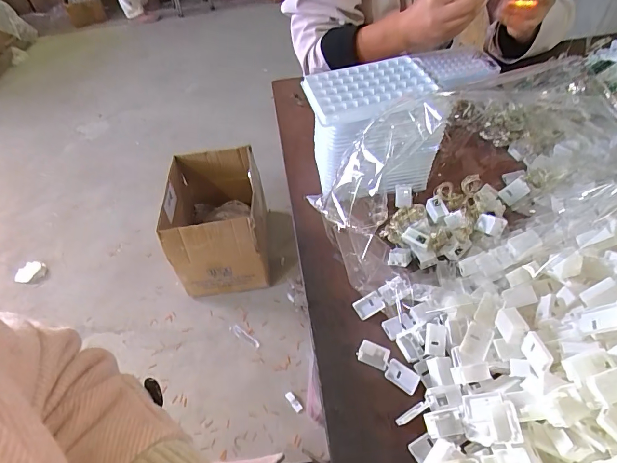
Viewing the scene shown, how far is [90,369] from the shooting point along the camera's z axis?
310 mm

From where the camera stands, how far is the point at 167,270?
1.301 m

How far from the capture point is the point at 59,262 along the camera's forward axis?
1.476 m

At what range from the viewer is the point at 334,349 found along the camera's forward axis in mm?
354

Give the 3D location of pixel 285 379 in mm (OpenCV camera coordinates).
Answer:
(-63, 406, 1051)

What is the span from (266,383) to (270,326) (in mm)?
170

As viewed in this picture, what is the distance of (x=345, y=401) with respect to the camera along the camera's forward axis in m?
0.323

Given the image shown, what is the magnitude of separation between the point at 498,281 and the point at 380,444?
17.2cm

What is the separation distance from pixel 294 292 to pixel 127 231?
0.722 meters

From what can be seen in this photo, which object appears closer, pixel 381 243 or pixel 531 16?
pixel 381 243

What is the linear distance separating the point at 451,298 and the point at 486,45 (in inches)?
20.61

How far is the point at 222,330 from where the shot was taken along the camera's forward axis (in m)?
1.160

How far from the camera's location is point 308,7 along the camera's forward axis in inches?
25.77

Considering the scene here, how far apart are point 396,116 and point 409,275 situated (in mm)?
156

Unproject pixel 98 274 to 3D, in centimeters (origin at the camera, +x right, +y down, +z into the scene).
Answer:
(-78.3, 16.1, 143.1)

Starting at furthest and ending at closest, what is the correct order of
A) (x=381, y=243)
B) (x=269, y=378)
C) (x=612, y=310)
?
(x=269, y=378) > (x=381, y=243) > (x=612, y=310)

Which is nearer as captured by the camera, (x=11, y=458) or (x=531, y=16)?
(x=11, y=458)

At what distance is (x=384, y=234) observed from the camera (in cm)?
38.3

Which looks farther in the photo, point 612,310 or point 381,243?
point 381,243

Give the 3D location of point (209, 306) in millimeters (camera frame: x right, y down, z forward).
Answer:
(-313, 239, 1218)

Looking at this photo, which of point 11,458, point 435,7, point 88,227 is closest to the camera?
point 11,458

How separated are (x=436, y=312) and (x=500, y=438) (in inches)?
4.47

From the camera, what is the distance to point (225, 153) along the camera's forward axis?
1.282 m
